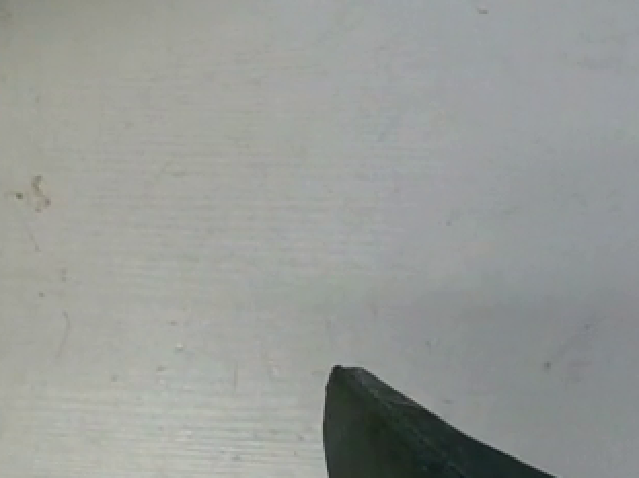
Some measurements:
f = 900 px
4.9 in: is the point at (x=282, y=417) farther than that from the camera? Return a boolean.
true
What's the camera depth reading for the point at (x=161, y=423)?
12.2 in
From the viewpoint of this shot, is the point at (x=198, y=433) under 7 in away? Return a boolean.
false
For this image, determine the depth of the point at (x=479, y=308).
12.4 in
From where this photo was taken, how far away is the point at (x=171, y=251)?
13.1 in
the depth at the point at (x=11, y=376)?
12.7 in
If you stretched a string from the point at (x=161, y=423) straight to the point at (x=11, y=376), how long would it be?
2.5 in
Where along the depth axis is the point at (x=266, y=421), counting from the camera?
12.1 in
